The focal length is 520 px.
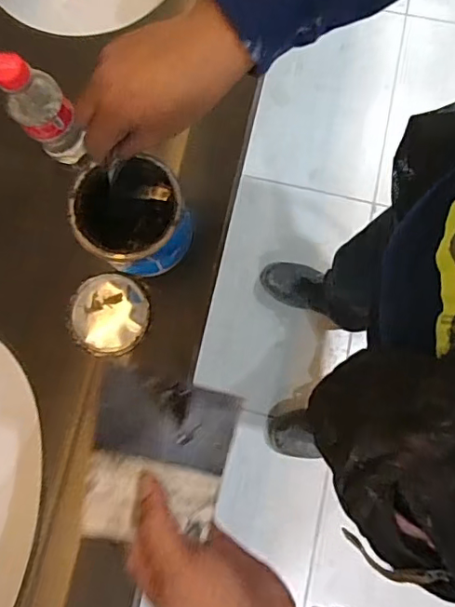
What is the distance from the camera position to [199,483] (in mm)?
385

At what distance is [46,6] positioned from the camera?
835mm

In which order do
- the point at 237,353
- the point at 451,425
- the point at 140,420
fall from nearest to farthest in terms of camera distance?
the point at 451,425, the point at 140,420, the point at 237,353

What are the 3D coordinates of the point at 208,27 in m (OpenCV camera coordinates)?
(-0.012, -0.182, 0.319)

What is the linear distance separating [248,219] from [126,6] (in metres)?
0.697

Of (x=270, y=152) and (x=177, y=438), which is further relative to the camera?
(x=270, y=152)

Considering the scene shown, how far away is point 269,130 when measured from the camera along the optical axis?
1428mm

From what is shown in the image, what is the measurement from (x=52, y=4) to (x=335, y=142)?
35.16 inches

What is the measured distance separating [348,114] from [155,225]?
107.9 cm

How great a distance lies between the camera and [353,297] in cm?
102.3

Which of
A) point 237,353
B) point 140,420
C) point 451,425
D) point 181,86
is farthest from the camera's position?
point 237,353

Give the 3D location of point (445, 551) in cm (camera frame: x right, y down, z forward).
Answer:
(13.1, 14.5, 34.8)

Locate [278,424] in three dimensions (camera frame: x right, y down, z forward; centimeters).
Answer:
(12.8, 29.0, 137.9)

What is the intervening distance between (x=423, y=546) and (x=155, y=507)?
166mm

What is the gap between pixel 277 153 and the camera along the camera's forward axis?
1.441 meters

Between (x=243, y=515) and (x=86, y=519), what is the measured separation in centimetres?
114.6

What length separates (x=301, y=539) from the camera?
1419 millimetres

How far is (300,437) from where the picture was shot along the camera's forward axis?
4.370ft

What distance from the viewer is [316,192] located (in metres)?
1.456

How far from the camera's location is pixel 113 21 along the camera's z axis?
0.860m

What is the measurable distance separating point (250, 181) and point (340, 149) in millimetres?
288

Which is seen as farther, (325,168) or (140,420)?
(325,168)

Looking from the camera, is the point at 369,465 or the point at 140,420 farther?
the point at 140,420
